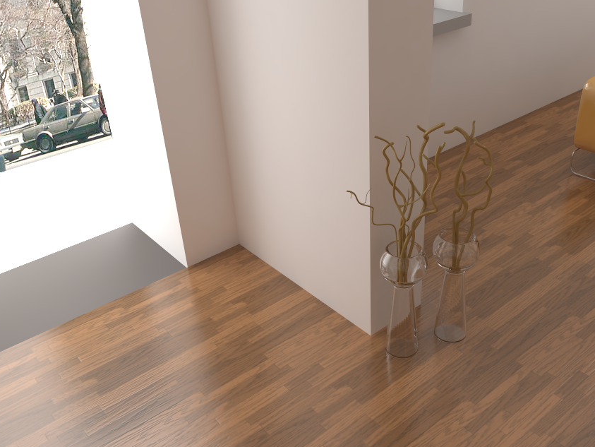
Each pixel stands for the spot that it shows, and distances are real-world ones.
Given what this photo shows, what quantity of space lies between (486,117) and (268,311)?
2.67m

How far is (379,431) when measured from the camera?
247cm

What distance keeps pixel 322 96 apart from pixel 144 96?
1050mm

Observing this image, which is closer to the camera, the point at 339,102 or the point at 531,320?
the point at 339,102

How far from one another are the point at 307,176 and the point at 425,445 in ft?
4.13

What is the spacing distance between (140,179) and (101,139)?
5.92 ft

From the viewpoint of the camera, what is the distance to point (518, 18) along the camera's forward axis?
183 inches

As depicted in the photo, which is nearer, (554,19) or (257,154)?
(257,154)

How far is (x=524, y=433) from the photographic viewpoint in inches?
94.9

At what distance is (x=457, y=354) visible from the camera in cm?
281

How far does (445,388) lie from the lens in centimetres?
264

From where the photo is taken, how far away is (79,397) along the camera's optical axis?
275cm

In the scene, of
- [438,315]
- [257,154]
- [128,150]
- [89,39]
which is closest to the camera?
[438,315]

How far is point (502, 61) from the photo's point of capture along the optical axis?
4710 mm

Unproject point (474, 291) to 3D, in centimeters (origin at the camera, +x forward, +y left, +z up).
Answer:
(319, -91, -35)

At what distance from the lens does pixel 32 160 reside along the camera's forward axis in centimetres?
495

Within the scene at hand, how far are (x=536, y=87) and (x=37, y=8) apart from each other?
393 centimetres

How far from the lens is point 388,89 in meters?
2.41

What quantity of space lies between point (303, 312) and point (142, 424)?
0.94 m

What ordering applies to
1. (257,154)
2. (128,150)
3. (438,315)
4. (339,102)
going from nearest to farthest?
(339,102)
(438,315)
(257,154)
(128,150)

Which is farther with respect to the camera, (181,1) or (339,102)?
(181,1)

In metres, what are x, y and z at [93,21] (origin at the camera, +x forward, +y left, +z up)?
(3.33, 1.08, 1.07)

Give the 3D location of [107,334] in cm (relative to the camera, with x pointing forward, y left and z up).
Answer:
(310, 93, -54)
